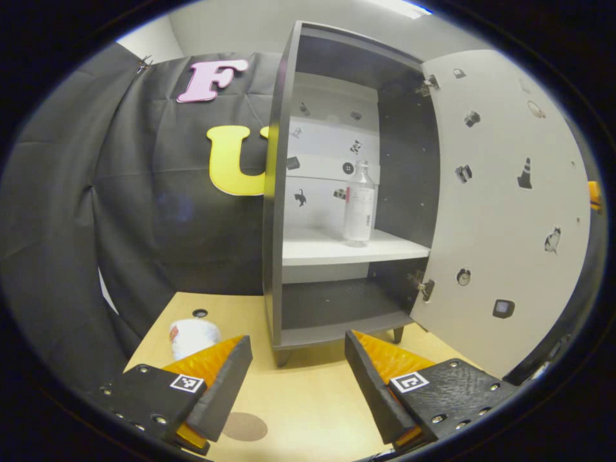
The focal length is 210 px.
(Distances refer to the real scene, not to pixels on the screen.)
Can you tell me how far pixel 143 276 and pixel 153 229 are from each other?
289 millimetres

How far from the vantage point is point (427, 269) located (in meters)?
0.530

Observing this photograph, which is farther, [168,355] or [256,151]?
[256,151]

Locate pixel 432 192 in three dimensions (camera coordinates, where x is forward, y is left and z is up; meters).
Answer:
(0.522, -0.372, 0.130)

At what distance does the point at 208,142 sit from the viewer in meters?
0.776

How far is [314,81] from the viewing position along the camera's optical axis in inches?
24.78

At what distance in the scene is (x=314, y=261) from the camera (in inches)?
16.80

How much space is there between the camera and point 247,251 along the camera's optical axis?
0.915m

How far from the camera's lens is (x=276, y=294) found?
38.9 centimetres

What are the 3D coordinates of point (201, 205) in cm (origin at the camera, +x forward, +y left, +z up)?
(81.7, 47.0, 13.4)

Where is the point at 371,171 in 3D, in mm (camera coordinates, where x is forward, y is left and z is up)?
(773, -261, 273)

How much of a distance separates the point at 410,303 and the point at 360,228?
35.6cm

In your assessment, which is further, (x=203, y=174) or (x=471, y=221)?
(x=203, y=174)

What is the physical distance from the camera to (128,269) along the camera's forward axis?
71.0cm

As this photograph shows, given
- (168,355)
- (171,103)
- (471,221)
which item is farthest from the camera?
(171,103)

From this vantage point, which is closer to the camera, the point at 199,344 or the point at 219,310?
the point at 199,344

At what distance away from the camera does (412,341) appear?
597 millimetres

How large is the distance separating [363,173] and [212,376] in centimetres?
53.0

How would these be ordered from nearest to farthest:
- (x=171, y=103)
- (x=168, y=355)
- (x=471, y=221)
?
(x=471, y=221), (x=168, y=355), (x=171, y=103)

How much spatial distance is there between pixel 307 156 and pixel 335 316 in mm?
623

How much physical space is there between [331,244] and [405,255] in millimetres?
201

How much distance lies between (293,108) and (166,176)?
2.098 ft

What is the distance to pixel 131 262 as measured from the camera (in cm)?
71.8
